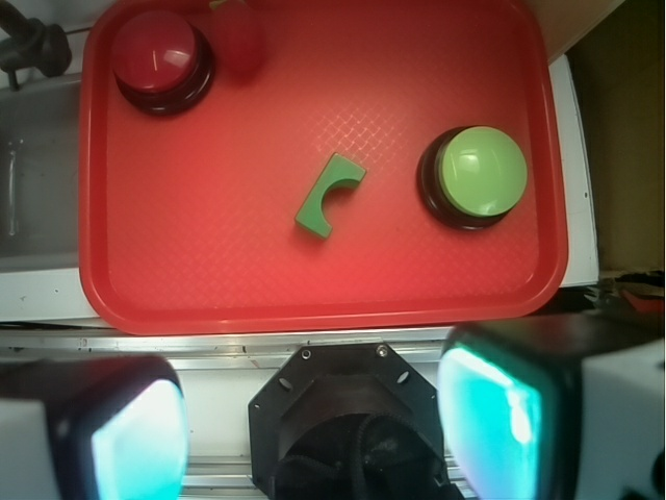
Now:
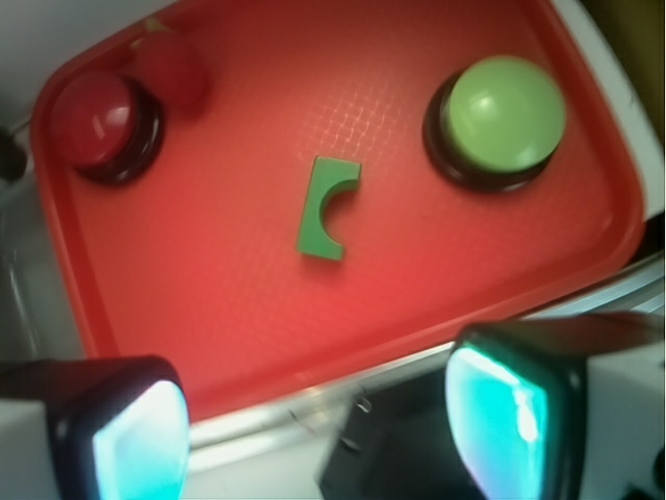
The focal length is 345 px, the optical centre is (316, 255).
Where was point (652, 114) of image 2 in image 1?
[599, 210]
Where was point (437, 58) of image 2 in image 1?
[448, 111]
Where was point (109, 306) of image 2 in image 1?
[112, 216]
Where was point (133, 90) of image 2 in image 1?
[198, 41]
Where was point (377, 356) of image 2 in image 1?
[328, 323]
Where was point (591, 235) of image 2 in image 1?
[515, 284]
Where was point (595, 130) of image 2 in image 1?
[544, 207]
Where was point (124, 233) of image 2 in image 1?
[146, 158]
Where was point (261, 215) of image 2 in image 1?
[271, 183]
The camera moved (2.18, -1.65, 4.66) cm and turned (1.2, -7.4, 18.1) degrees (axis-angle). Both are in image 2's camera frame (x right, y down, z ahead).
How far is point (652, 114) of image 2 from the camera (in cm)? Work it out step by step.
Same point in image 1: (599, 210)
Lens distortion: too large to triangulate
Depth by eye ≈ 21.7 cm
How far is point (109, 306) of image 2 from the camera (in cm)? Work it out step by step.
Same point in image 1: (112, 216)
Lens distortion: small
Corrected for the turn = (112, 216) rotated by (-1.2, 7.4, -18.1) degrees = (167, 280)
Parallax in x = 167 - 109 = 58 px
Pixels from centre = 167 - 316 = -149 px
Depth = (focal length × move right - pixels from centre × move ahead) / parallax = (345 × 2.18 - (-149) × 4.66) / 58 = (752.1 - (-694.34)) / 58 = 1446.44 / 58 = 24.9 cm
